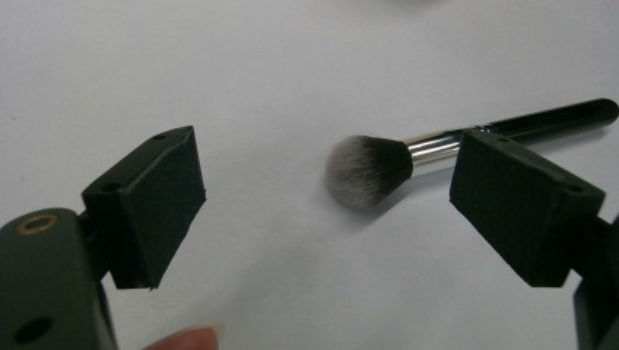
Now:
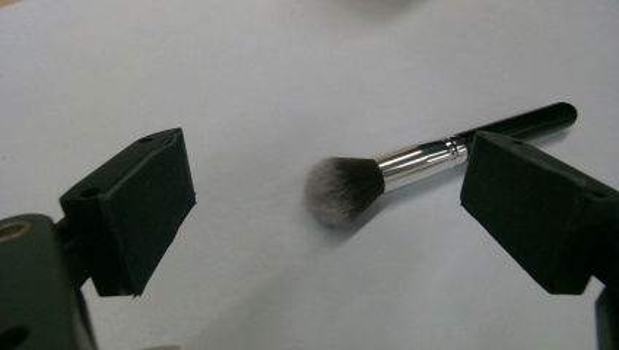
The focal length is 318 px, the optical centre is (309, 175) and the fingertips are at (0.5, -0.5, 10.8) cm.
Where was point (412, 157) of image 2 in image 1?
[441, 142]
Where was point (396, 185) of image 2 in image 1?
[423, 171]
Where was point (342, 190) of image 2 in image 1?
[369, 168]
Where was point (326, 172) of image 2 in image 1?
[352, 149]
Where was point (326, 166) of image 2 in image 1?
[352, 143]
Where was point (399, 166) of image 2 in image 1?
[426, 151]
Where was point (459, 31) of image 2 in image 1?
[489, 25]
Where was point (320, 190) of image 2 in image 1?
[345, 167]
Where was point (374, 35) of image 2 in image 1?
[401, 25]
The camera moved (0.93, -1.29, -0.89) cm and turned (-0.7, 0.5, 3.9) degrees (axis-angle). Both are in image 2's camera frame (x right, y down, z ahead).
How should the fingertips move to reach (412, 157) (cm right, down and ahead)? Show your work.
In image 1: (441, 142)
Lens distortion: small
Without the rotation = (441, 142) rotated by (0.7, -0.5, -3.9) degrees = (435, 129)
Shift in y = 129 − 157 = -28 px
Pixels from centre = 129 − 175 = -46 px
Depth = (focal length × move down − pixels from centre × move ahead) ÷ shift = (318 × (-1.29) − (-46) × (-0.89)) ÷ (-28) = (-410.22 − 40.94) ÷ (-28) = -451.16 ÷ (-28) = 16.1 cm
Right of the camera = (x − centre x) × depth ÷ focal length = (412 − 309) × 16.1 ÷ 318 = 5.2 cm
Down from the camera = (y − centre y) × depth ÷ focal length = (157 − 175) × 16.1 ÷ 318 = -0.9 cm
Offset = (right, down, depth) − fingertips = (5.2, -0.9, 16.1) − (0.5, -0.5, 10.8) = (4.7, -0.4, 5.3) cm
Would closing now pinch that exact spot? no
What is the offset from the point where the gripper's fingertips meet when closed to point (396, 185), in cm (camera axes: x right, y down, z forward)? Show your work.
In image 1: (423, 171)
Lens distortion: small
Without the rotation = (423, 171) rotated by (0.7, -0.5, -3.9) degrees = (419, 160)
Shift in y = 160 − 185 = -25 px
Pixels from centre = 160 − 175 = -15 px
Depth = (focal length × move down − pixels from centre × move ahead) ÷ shift = (318 × (-1.29) − (-15) × (-0.89)) ÷ (-25) = (-410.22 − 13.35) ÷ (-25) = -423.57 ÷ (-25) = 16.9 cm
Right of the camera = (x − centre x) × depth ÷ focal length = (396 − 309) × 16.9 ÷ 318 = 4.6 cm
Down from the camera = (y − centre y) × depth ÷ focal length = (185 − 175) × 16.9 ÷ 318 = 0.5 cm
Offset = (right, down, depth) − fingertips = (4.6, 0.5, 16.9) − (0.5, -0.5, 10.8) = (4.1, 1.0, 6.1) cm
Would closing now pinch that exact spot? no
